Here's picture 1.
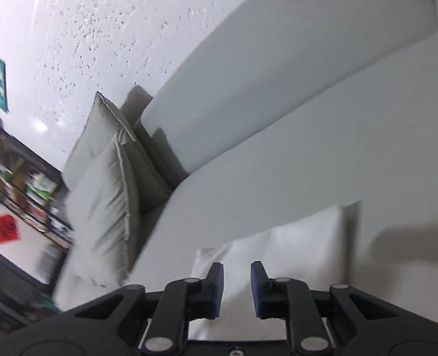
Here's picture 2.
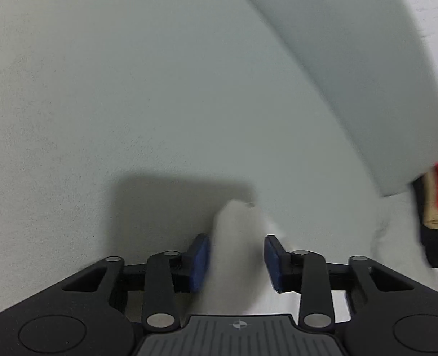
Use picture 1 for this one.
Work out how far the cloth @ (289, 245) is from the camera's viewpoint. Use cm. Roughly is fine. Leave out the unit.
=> 28
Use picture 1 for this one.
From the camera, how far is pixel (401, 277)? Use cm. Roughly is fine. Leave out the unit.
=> 16
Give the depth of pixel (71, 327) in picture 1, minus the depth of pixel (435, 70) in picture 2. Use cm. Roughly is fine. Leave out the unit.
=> -39
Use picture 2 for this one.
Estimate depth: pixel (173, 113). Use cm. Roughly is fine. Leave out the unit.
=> 18
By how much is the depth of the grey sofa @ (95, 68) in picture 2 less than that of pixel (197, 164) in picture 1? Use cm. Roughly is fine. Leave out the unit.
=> 65
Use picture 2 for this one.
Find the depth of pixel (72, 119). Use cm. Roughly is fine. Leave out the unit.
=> 13
